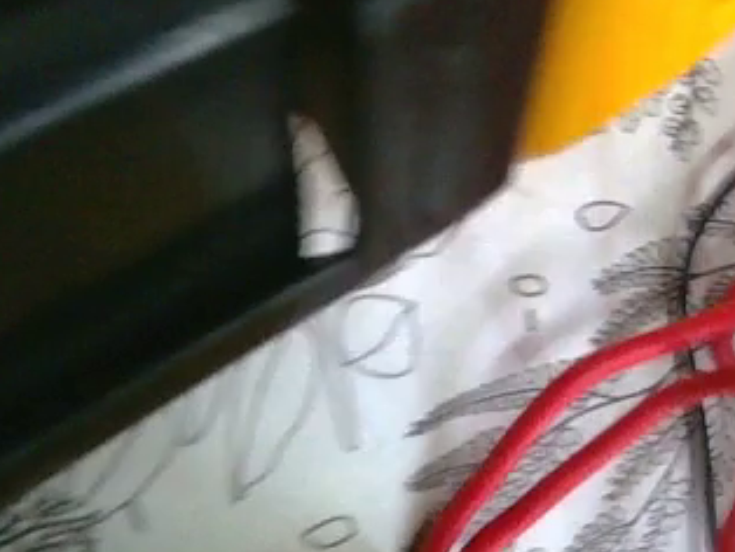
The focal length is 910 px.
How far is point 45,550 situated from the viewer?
80 millimetres

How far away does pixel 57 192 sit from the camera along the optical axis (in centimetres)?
4.3

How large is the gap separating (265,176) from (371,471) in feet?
0.166

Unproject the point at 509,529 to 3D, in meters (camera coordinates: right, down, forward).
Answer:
(0.016, 0.028, 0.098)

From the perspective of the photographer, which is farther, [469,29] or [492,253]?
[492,253]

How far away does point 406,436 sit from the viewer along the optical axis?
0.095m

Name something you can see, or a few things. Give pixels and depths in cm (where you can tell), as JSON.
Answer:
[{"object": "red cable", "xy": [584, 419]}, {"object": "black bin", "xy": [1, 139], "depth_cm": 3.9}]

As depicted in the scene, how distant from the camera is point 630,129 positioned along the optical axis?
4.26 inches

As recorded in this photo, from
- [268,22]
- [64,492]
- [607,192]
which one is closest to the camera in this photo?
[268,22]

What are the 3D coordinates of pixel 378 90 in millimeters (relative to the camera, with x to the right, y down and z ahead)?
(1, -9, 46)

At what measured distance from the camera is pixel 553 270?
0.103m

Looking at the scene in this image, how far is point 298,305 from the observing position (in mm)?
57

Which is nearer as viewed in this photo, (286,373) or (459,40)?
(459,40)

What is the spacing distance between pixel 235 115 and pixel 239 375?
0.046 m

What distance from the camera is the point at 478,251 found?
99 mm

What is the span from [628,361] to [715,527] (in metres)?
0.028

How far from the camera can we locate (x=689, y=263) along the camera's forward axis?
11.2 centimetres
